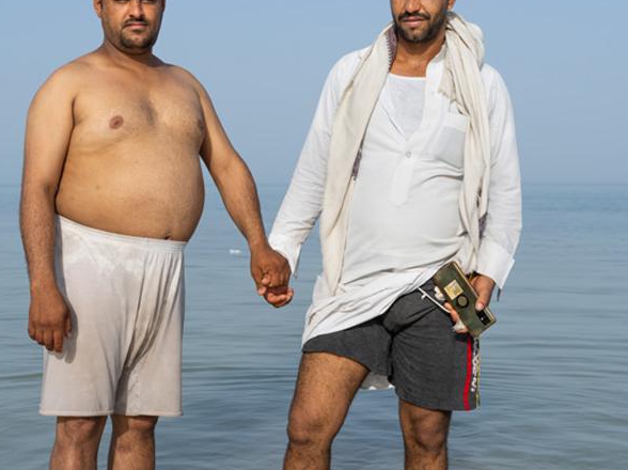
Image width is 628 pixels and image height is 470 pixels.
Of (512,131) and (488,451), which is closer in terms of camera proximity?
(512,131)

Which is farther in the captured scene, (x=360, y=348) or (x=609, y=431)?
(x=609, y=431)

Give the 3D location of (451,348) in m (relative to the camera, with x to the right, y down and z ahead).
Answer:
(0.52, 0.43, 4.20)

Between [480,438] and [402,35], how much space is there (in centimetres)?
290

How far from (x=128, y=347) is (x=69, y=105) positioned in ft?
3.15

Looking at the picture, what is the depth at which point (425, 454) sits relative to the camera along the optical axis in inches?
174

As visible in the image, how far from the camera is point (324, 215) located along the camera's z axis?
429 cm

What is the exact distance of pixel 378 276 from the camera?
420cm

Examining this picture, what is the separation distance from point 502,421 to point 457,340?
261 cm

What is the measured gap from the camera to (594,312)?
1139 centimetres

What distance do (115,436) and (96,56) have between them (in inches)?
60.6

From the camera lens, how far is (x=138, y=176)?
13.4 ft

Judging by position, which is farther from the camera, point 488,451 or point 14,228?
point 14,228

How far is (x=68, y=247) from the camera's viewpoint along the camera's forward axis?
4039 mm

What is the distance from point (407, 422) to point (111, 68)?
1806 mm

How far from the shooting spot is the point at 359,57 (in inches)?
169

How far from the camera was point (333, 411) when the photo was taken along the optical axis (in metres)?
4.16

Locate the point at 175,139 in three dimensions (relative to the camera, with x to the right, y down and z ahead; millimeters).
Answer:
(-543, -375, 4249)

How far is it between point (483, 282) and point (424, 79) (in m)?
0.82

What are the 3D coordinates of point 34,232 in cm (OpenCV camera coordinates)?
(-101, -1, 390)

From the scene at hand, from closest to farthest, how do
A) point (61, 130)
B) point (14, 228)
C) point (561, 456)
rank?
point (61, 130) → point (561, 456) → point (14, 228)

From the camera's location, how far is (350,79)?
4.26 metres

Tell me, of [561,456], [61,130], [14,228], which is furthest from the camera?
[14,228]
